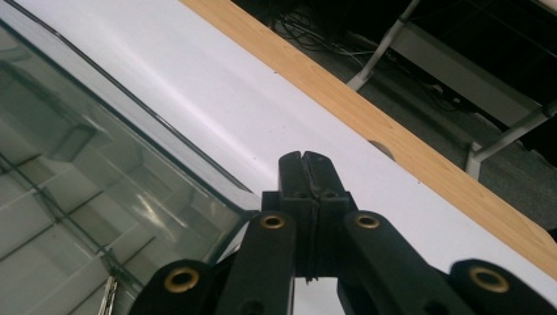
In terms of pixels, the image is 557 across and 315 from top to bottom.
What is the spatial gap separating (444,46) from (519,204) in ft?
2.996

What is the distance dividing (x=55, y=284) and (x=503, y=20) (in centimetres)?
181.7

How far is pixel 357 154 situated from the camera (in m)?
0.301

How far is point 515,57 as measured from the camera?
140.6 centimetres

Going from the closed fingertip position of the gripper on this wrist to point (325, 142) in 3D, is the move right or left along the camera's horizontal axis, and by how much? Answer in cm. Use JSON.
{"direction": "right", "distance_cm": 4.0}

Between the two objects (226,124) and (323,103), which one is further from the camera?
(323,103)

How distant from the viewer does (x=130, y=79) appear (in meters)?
0.257

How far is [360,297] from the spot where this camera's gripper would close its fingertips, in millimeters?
55

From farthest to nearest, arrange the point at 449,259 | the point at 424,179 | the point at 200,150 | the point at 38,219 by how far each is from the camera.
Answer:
the point at 424,179, the point at 449,259, the point at 200,150, the point at 38,219

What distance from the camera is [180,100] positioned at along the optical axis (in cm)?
26.3

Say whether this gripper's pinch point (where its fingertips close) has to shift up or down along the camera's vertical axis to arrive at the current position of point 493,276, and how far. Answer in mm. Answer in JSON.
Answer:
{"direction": "down", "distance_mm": 17}

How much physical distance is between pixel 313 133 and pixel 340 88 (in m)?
0.129

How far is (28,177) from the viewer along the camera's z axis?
183 millimetres

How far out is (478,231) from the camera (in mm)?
298

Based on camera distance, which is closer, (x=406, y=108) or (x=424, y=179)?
(x=424, y=179)

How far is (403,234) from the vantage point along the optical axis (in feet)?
0.858

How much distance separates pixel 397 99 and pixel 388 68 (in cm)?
28.2

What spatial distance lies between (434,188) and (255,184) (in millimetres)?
230

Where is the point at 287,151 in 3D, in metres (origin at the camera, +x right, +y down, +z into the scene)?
(0.009, -0.006, 0.270)

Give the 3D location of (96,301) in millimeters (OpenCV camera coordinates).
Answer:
(-102, 81, 159)

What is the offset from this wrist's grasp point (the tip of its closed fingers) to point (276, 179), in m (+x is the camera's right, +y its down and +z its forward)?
(-0.010, 0.012, 0.137)

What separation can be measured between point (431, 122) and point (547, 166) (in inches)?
34.94

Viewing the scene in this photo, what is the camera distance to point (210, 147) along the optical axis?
0.800 feet

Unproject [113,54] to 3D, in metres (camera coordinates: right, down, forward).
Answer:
(-0.155, -0.097, 0.267)

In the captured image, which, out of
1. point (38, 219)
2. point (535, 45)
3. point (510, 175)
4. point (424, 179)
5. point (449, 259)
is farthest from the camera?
point (510, 175)

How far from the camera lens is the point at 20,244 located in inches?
6.38

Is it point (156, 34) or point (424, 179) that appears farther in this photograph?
point (424, 179)
